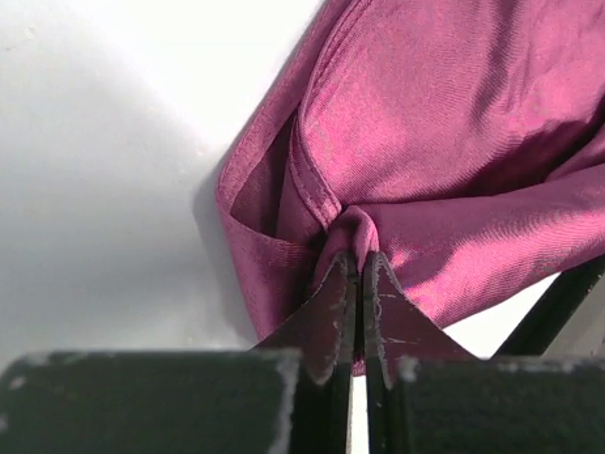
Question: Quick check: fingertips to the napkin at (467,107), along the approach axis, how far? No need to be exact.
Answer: 59 millimetres

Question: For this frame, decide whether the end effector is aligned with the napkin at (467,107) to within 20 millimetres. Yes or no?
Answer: No

